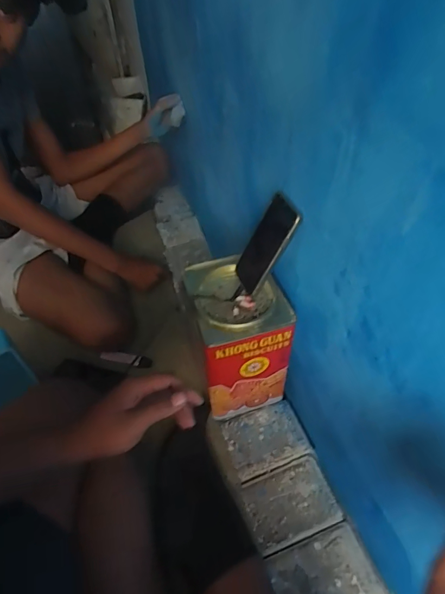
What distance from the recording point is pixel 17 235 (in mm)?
878

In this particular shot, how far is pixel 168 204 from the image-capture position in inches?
47.85

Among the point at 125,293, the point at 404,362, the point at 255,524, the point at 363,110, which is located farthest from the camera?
the point at 125,293

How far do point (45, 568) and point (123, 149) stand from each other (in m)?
0.984

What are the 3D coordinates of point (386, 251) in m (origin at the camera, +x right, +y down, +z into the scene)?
(0.152, -0.043, 0.364)

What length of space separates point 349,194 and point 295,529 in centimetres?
50.1

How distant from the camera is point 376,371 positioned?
1.407ft

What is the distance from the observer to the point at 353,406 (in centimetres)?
49.6

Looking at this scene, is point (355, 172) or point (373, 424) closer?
point (355, 172)

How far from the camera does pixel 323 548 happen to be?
576 millimetres

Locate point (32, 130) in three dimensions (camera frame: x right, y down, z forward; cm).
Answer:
(-48.3, -42.2, 99.4)

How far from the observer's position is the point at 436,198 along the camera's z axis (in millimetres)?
294

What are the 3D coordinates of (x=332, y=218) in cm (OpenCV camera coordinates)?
(12.2, -8.7, 43.4)

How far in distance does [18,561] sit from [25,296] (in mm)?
543

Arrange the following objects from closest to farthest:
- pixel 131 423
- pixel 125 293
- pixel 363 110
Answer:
pixel 363 110
pixel 131 423
pixel 125 293

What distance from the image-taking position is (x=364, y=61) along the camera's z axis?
330 mm

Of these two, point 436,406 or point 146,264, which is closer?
point 436,406

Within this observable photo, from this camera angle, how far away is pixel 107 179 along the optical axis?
1.134 meters

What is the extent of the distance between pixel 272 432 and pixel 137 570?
0.306 metres

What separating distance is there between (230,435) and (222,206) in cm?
59.9

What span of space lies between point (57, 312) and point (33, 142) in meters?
0.501

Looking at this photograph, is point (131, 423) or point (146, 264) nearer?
point (131, 423)

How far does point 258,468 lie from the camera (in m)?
0.666
